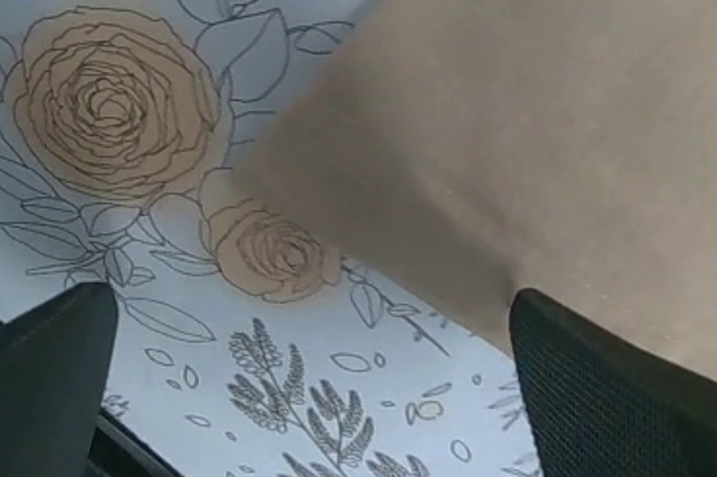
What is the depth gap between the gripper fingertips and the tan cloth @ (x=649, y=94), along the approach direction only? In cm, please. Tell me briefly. Around 2.0 cm forward.
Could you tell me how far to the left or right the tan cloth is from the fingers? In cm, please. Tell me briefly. Maybe 6.0 cm right.
